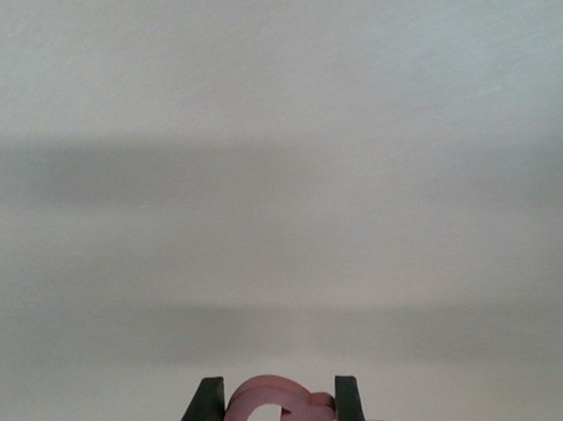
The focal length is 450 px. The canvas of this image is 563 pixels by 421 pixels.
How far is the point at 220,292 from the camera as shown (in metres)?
0.233

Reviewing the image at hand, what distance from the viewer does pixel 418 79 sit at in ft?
0.680

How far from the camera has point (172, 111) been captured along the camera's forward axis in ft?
0.704

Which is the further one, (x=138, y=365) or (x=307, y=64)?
(x=138, y=365)

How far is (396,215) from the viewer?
22.1 cm

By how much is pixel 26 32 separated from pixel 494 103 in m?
0.214

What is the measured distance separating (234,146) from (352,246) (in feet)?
0.249

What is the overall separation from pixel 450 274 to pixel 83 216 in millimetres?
186

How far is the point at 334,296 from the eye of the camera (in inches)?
9.13

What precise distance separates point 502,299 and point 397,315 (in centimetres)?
5.6

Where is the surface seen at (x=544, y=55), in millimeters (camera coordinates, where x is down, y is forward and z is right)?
(-71, 203, 121)

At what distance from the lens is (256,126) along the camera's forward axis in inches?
8.45

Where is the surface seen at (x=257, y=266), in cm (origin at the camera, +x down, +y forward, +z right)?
(2.9, 23.0, -1.2)

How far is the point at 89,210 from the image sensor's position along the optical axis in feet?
0.741

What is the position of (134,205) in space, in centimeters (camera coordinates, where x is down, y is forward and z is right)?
(-0.2, 22.5, -7.1)

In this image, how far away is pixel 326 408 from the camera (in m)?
0.142

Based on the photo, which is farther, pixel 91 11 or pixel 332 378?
pixel 332 378

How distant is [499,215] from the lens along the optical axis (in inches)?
8.64

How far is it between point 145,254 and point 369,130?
126 mm

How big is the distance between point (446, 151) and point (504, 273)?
0.072m

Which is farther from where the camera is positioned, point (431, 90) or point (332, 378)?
point (332, 378)
